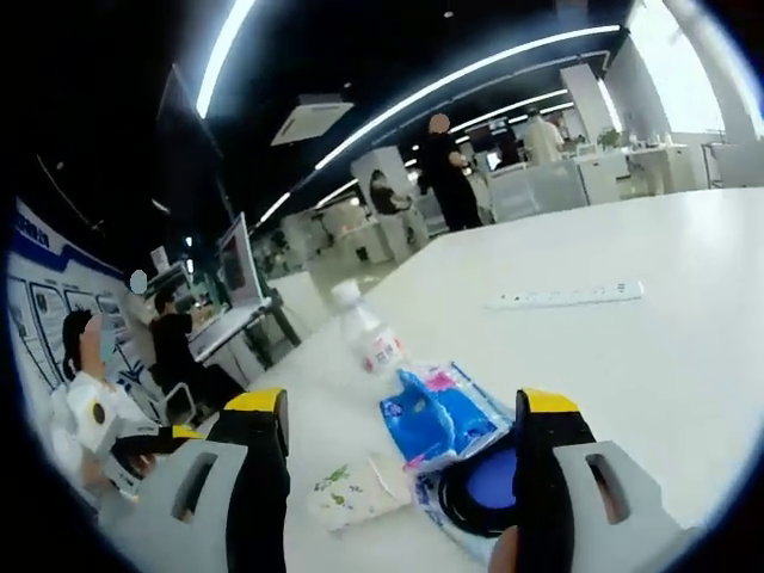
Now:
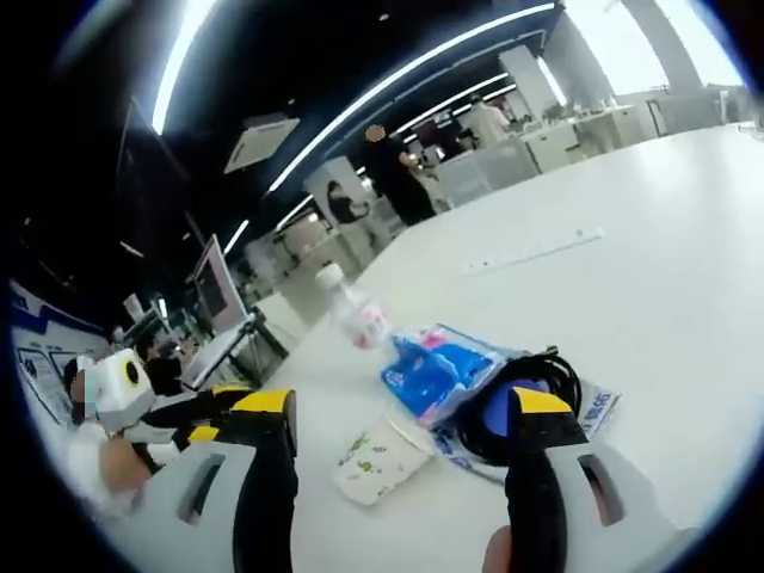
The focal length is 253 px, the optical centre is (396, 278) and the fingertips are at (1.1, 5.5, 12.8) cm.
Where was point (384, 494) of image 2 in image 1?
[352, 526]
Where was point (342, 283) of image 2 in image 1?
[356, 303]
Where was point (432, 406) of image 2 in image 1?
[420, 456]
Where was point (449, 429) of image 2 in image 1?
[432, 479]
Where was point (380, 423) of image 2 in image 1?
[362, 462]
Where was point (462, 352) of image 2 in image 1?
[467, 405]
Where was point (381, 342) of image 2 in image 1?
[387, 370]
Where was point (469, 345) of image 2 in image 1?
[476, 399]
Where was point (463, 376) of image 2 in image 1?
[460, 435]
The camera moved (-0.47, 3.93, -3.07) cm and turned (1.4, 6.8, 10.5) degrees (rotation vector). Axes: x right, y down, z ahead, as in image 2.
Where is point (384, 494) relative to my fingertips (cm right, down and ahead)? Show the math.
Same point in image 1: (352, 526)
Lens distortion: too large to triangulate
Estimated depth ≈ 16.5 cm
Right of the camera ≈ -1.0 cm
Down from the camera ≈ 19.5 cm
From the fingertips = (right, down, depth) - fingertips = (-1.0, 19.5, 16.5) - (1.1, 5.5, 12.8) = (-2.1, 14.0, 3.7) cm
Between the fingers? no
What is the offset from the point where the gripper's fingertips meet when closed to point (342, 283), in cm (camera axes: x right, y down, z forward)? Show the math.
Same point in image 1: (356, 303)
Lens distortion: small
Without the rotation = (356, 303) rotated by (-1.4, -6.8, -10.5) degrees = (331, 320)
Shift in y = 320 - 283 = 37 px
Pixels from centre = 320 - 278 = 42 px
Depth = (focal length × move down - pixels from centre × move ahead) / shift = (253 × 3.93 - 42 × (-3.07)) / 37 = (994.29 - (-128.94)) / 37 = 1123.23 / 37 = 30.4 cm
Right of the camera = (x - centre x) × depth / focal length = (342 - 396) × 30.4 / 253 = -6.5 cm
Down from the camera = (y - centre y) × depth / focal length = (283 - 278) × 30.4 / 253 = 0.6 cm
From the fingertips = (right, down, depth) - fingertips = (-6.5, 0.6, 30.4) - (1.1, 5.5, 12.8) = (-7.6, -4.9, 17.6) cm
Between the fingers? no
